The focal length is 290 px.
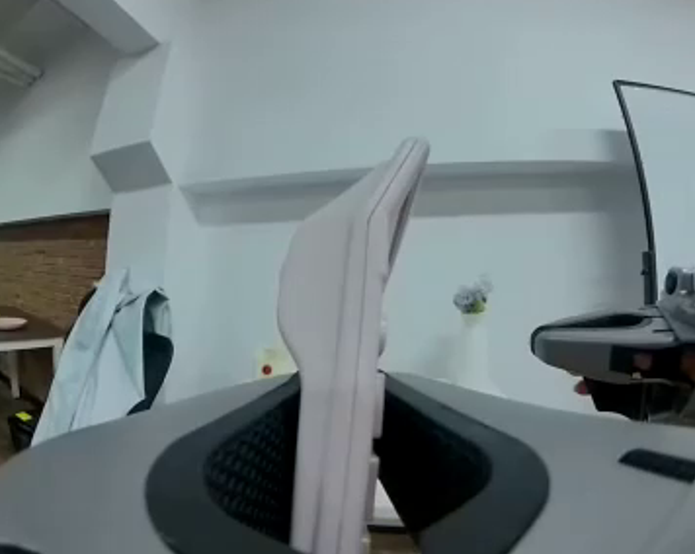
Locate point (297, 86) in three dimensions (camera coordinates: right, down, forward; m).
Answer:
(-0.202, -0.767, 1.021)

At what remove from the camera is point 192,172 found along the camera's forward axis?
3.592ft

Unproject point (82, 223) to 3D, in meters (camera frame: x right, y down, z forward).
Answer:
(-1.640, -0.266, 1.426)

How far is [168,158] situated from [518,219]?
1435 mm

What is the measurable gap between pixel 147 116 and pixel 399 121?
1.021 meters

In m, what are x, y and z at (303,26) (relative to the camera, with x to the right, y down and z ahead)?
(-0.196, -1.126, 1.023)

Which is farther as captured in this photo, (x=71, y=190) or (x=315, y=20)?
(x=71, y=190)

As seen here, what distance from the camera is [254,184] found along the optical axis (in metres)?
1.130

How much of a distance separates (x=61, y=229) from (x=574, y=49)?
119.75 inches

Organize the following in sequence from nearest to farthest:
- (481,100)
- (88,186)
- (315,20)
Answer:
(481,100) < (315,20) < (88,186)

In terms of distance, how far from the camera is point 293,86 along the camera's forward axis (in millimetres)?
1024

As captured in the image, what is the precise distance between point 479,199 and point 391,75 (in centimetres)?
60.0

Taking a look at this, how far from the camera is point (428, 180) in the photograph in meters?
1.097

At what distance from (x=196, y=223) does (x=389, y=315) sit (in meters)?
0.935

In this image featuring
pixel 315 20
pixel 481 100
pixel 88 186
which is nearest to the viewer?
pixel 481 100

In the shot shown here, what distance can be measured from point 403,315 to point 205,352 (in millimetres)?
863

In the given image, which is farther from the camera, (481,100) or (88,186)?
(88,186)

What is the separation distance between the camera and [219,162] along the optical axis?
1.073 metres

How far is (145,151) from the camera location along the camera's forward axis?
0.963 metres

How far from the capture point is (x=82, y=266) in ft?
4.663

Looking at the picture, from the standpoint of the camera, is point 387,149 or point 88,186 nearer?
point 387,149

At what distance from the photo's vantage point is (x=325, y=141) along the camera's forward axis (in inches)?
39.32

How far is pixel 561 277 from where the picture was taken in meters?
1.006
